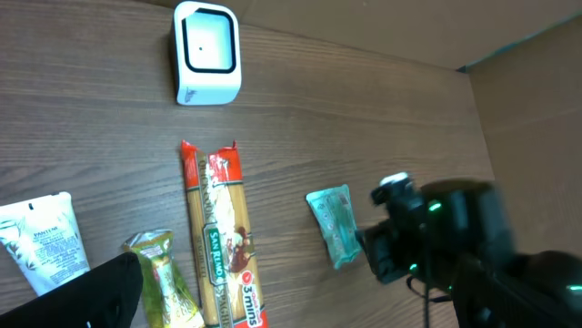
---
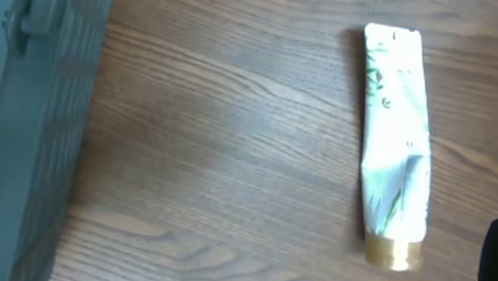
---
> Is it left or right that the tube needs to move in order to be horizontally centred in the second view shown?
Left
